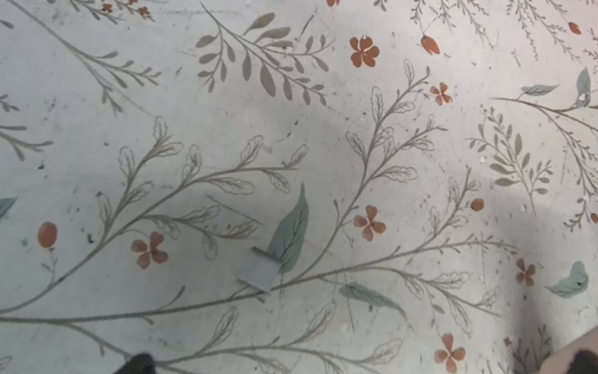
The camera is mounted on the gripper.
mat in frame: yes
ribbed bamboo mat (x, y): not found
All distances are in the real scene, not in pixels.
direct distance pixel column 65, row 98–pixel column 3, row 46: 3cm
